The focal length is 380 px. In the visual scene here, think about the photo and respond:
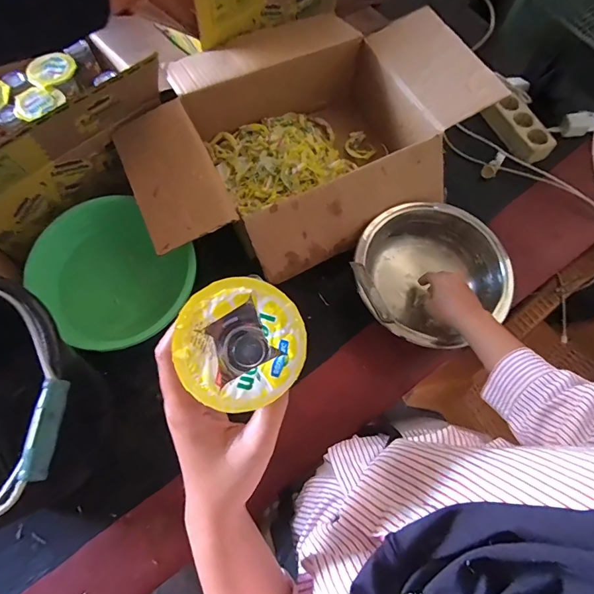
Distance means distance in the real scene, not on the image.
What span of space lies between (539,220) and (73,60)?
83.1 centimetres

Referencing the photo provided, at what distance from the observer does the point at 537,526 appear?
17.2 centimetres

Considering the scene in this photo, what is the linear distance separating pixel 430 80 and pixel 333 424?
53.4 cm

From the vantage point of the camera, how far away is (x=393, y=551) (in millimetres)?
188

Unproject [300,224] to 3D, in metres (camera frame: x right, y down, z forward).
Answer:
(0.004, -0.105, 0.547)

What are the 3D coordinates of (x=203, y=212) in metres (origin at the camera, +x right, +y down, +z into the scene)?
(-0.129, -0.116, 0.519)

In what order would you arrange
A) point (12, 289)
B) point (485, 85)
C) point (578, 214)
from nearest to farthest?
point (12, 289) < point (485, 85) < point (578, 214)

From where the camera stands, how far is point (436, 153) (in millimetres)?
573

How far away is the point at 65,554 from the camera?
49.5 centimetres

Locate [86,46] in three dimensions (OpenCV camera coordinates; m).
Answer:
(-0.364, -0.433, 0.647)

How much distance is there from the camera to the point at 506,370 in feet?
1.374

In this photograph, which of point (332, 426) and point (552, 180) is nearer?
point (332, 426)

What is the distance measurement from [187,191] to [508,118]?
597 millimetres

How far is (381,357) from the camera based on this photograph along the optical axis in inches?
22.74

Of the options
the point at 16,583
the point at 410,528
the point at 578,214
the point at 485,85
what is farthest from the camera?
the point at 578,214

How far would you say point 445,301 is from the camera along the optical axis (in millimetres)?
509

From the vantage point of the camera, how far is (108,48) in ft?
2.072

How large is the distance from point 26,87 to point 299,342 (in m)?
0.689

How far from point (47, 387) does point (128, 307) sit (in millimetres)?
304

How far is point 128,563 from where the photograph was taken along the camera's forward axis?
0.488 meters

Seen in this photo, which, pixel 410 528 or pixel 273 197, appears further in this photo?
pixel 273 197

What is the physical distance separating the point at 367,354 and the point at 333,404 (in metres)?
0.090
